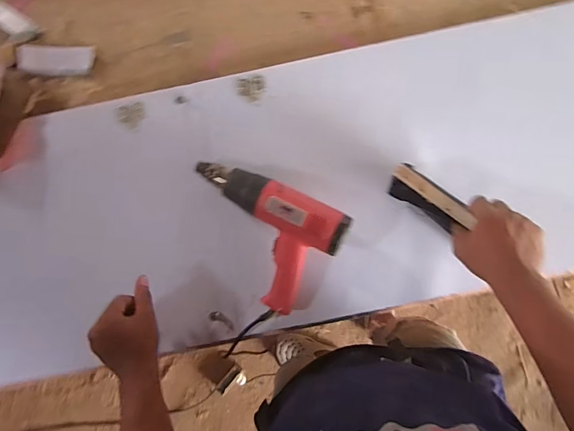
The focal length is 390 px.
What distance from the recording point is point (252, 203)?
2.027ft

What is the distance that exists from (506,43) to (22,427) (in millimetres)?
2042

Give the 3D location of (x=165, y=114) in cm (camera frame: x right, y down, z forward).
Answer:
(-22.5, -18.8, 71.7)

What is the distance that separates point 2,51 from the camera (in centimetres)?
73.0

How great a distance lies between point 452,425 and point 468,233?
11.12 inches

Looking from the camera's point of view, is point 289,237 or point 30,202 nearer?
point 289,237

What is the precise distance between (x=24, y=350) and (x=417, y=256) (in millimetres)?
894

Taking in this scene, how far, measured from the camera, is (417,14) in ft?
2.406

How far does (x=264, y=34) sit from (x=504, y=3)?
48.4 centimetres

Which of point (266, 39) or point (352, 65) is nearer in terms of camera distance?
point (352, 65)

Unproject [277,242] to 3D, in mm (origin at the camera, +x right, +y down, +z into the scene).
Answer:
(-14, 43, 623)

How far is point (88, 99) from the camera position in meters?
0.758

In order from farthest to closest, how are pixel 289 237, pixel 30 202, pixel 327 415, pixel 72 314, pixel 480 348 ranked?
pixel 480 348, pixel 72 314, pixel 30 202, pixel 289 237, pixel 327 415

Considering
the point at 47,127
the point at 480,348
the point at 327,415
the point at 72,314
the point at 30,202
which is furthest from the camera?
the point at 480,348

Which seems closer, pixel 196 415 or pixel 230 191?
pixel 230 191

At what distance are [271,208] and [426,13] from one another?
0.496 m

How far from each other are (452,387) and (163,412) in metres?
0.374

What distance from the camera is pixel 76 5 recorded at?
2.652ft

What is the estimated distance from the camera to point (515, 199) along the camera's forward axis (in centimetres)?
107.5

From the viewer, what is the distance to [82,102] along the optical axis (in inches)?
29.73

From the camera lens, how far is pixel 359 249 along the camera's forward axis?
65.5cm

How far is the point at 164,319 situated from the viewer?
69.8cm

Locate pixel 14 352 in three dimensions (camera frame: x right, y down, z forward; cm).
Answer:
(-61.8, 31.0, 88.4)
